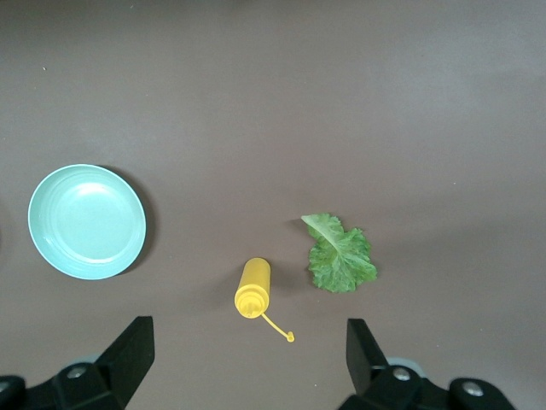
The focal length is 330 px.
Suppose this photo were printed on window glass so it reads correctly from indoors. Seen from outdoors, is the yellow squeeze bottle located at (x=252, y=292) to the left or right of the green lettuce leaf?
right
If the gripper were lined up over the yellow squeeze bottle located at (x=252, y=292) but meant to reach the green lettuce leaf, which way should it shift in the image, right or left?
right
